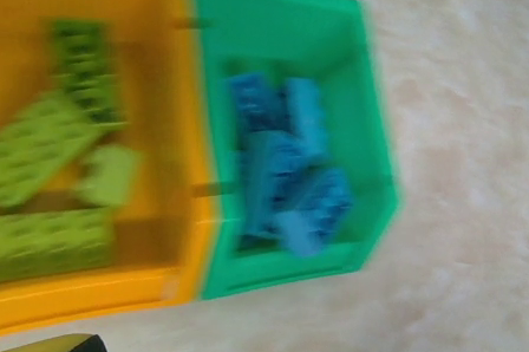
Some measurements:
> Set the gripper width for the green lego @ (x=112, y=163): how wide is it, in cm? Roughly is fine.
Roughly 2 centimeters.
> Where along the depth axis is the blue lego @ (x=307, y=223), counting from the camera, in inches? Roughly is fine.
11 inches, roughly.
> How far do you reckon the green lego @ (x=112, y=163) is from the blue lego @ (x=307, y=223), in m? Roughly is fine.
Roughly 0.11 meters.
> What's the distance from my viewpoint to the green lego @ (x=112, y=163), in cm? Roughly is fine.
Approximately 25 centimeters.
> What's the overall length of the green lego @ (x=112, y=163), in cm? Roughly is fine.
I make the green lego @ (x=112, y=163) about 3 centimeters.
